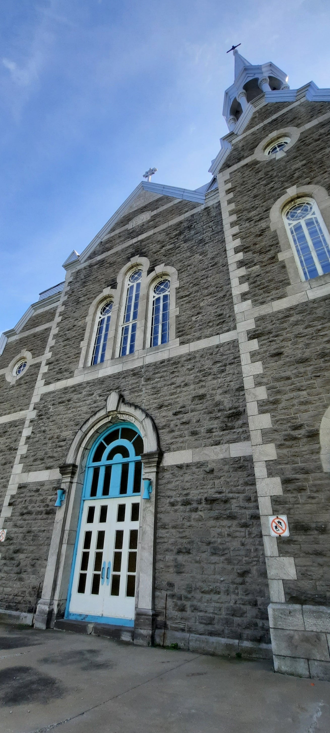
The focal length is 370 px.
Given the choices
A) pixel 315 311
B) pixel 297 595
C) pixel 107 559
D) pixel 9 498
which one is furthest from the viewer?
pixel 9 498

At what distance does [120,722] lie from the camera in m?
3.10

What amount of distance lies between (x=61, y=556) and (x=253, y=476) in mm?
4556

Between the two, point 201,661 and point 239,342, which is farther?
point 239,342

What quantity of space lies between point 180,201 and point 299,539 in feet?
30.6

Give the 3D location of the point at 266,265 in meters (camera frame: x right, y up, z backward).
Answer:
(2.01, 2.01, -7.22)

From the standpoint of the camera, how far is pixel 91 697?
12.0 ft

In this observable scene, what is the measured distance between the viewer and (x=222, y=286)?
8.19 m

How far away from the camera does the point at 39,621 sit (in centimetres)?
743

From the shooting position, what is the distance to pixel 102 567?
24.4ft

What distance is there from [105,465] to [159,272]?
201 inches

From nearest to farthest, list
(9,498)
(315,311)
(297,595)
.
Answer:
(297,595) → (315,311) → (9,498)

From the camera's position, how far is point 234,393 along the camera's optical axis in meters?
6.80

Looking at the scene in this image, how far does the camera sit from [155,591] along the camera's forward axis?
247 inches

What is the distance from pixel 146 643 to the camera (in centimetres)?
592

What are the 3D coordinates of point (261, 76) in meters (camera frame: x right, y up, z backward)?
(3.42, 10.28, -12.68)

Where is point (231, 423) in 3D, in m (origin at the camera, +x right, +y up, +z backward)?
(1.20, -1.02, -6.58)

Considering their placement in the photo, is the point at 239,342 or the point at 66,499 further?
the point at 66,499

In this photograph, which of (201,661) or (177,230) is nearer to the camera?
(201,661)

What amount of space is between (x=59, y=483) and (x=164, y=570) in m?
3.40

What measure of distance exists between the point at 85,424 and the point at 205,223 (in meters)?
5.97

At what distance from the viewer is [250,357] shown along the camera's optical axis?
6.48 m

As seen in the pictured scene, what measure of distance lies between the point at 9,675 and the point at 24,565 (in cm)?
428
